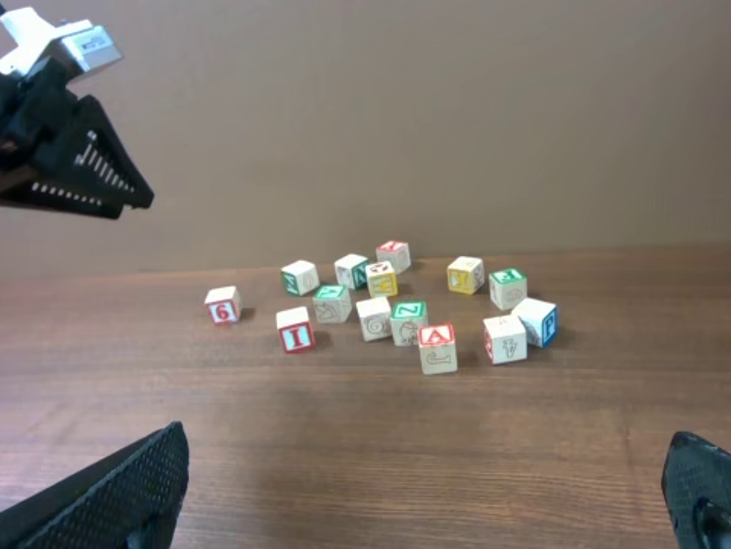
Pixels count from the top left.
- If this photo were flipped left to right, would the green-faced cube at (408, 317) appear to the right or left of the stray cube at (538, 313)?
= right
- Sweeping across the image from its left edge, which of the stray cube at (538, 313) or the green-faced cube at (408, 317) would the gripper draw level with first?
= the green-faced cube
